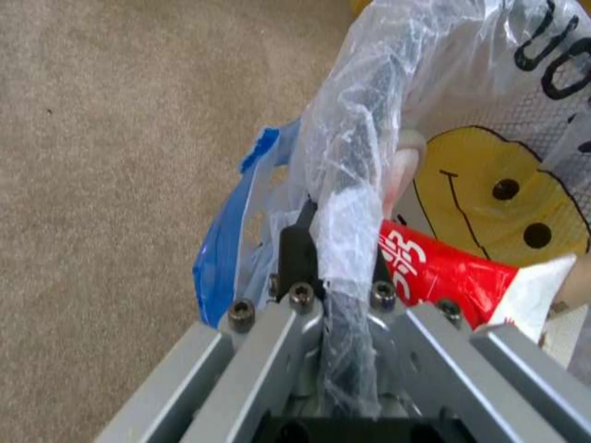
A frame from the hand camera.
Prompt: How long would a straight line from the surface at column 300, row 351 to the surface at column 426, row 325 be?
1) 2.4 cm
2) 3.7 cm
Response: 2

Prompt: what depth is the surface at column 148, row 363 at
1) 32.7 cm
2) 64.4 cm
Response: 1

Prompt: Looking at this photo, would you say the surface at column 300, row 351 is nearer to the camera than the surface at column 157, row 270?
1) No
2) Yes
Response: 2

